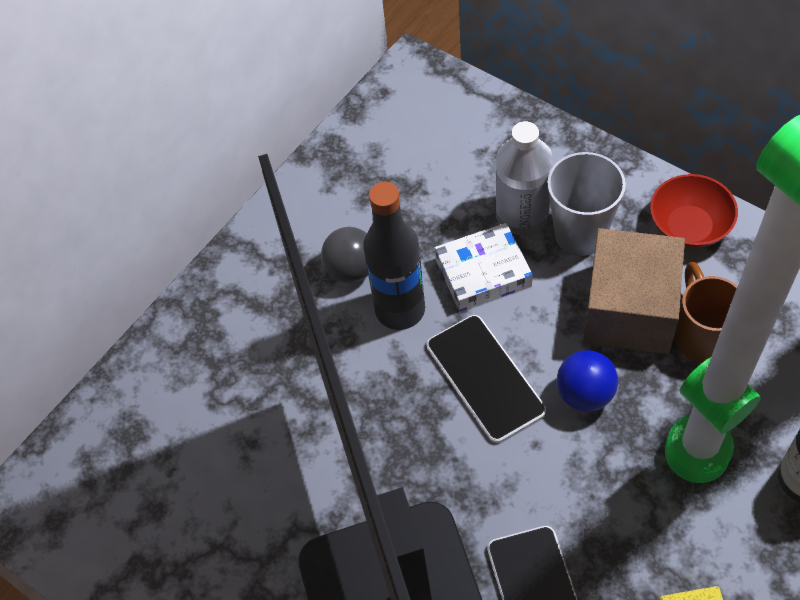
Of the bottle at pixel 393,261 and the spot at pixel 518,98, the one with the larger depth is the spot at pixel 518,98.
The scene depth at the box at pixel 483,267 is 1.4m.
In camera coordinates, the ball at pixel 587,380 has a depth of 1.2m.
